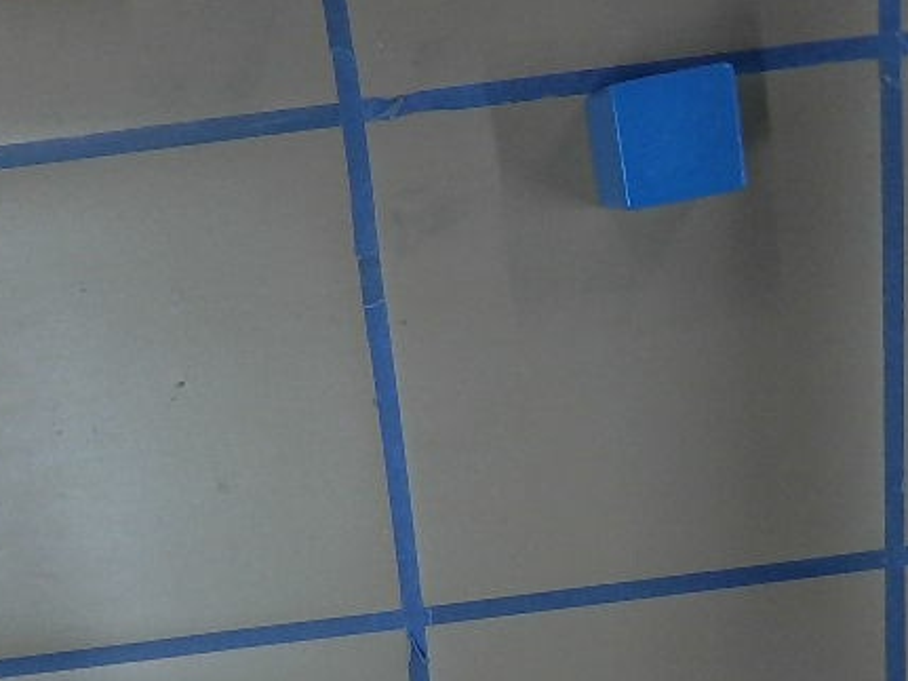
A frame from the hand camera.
Q: Need depth of the blue block located at (666, 135) from the camera.
A: 38.5 cm
Q: The blue block located at (666, 135) width?
A: 6.0 cm
